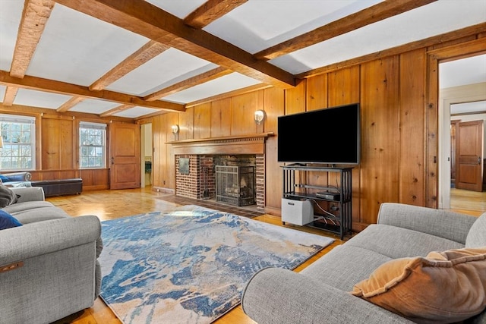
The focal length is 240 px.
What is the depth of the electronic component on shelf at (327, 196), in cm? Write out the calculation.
Endpoints: (315, 194), (340, 197)
Real size ≈ 32.4 cm
Size in pixels = √((340 − 315)² + (197 − 194)²) = 25 px
Depth = focal length × real size ÷ size in pixels = 240 × 32.4 ÷ 25 = 311.0 cm
